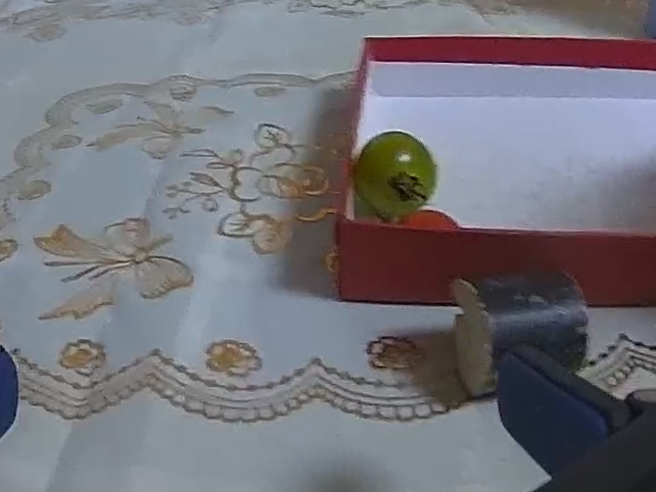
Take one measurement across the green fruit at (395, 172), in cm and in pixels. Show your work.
Actual size ≈ 3.3 cm
Endpoints: (365, 203), (423, 145)
Apparent size = √((423 − 365)² + (203 − 145)²) = 82 px
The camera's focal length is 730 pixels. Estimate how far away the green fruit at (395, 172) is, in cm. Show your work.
Depth = focal length × actual size / apparent size = 730 × 3.3 / 82 = 29.4 cm
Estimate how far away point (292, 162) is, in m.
0.351
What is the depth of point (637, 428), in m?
0.083
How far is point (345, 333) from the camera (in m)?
0.241
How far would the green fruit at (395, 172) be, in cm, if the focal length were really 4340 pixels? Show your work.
Depth = focal length × actual size / apparent size = 4340 × 3.3 / 82 = 174.7 cm
